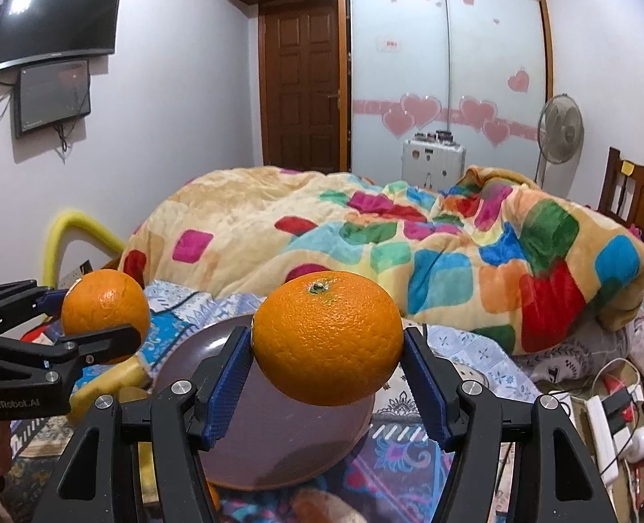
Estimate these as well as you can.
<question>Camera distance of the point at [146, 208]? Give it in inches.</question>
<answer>54.7</answer>
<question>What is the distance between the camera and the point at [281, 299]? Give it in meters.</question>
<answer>0.103</answer>
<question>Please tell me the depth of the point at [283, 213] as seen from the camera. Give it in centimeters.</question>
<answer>66.6</answer>
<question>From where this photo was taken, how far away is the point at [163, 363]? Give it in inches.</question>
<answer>9.0</answer>
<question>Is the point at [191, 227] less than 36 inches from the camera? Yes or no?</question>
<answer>yes</answer>
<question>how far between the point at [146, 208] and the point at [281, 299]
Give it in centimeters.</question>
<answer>166.6</answer>
